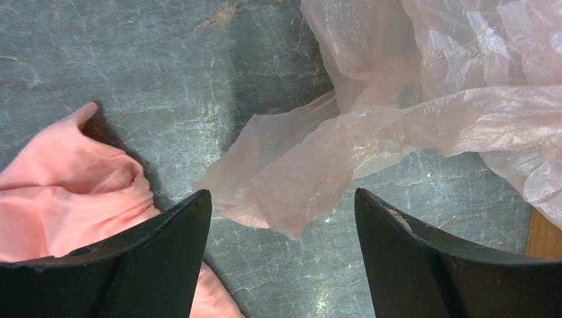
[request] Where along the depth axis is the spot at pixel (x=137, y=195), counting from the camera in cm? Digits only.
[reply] 22.2
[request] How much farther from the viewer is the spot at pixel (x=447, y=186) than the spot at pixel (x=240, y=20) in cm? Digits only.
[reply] 5.4
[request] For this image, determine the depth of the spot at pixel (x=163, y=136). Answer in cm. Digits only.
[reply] 24.2
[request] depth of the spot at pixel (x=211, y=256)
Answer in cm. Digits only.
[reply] 27.5
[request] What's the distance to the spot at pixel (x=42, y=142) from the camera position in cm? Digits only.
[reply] 22.1
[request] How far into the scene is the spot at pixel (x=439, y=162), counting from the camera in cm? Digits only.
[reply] 26.9
